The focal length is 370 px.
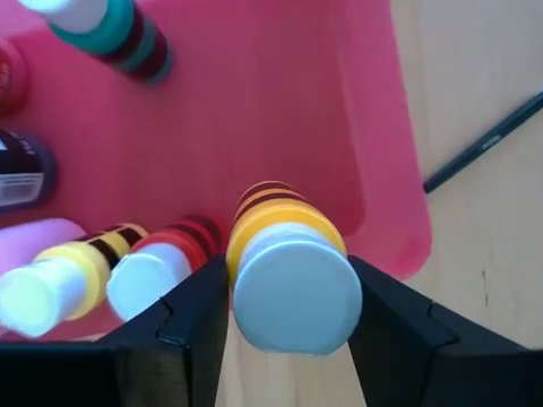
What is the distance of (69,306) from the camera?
0.136 metres

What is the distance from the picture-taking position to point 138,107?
0.221 meters

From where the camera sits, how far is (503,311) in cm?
23.1

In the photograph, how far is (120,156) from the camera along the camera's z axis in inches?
8.82

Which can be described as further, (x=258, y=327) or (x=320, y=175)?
(x=320, y=175)

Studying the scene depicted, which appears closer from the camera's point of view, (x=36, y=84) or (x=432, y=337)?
(x=432, y=337)

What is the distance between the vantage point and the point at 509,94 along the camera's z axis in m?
0.218

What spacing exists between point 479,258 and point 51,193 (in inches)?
10.54

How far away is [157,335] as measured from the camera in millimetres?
60

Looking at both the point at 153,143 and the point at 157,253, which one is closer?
the point at 157,253

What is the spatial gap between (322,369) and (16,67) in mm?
264

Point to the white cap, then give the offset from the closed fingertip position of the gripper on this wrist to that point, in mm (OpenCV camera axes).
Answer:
(251,300), offset (-7, -1, -36)

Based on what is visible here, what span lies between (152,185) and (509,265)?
224mm

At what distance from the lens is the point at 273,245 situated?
73 mm

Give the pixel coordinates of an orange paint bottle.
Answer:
(278, 231)

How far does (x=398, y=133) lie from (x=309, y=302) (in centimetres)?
17.3

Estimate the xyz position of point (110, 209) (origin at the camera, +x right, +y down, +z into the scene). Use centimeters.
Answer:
(-10.3, 0.4, 22.7)

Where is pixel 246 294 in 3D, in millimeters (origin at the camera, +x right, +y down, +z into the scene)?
(-5, 18, 74)

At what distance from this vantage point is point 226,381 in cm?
23.9
